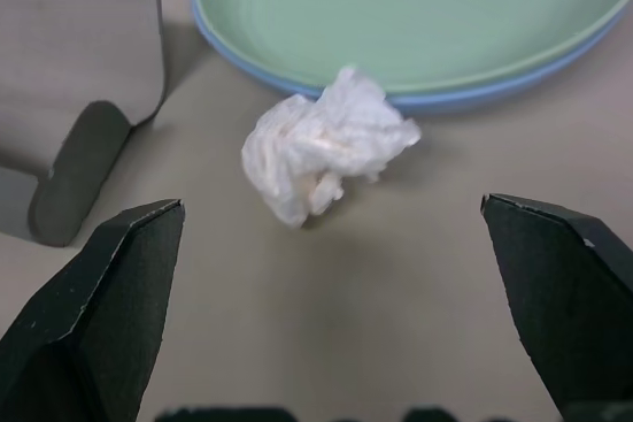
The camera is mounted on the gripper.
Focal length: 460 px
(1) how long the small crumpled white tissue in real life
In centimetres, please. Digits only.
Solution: 5.1
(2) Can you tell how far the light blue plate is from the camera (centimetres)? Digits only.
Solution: 14.5
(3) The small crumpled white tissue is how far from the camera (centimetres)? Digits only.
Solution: 14.0
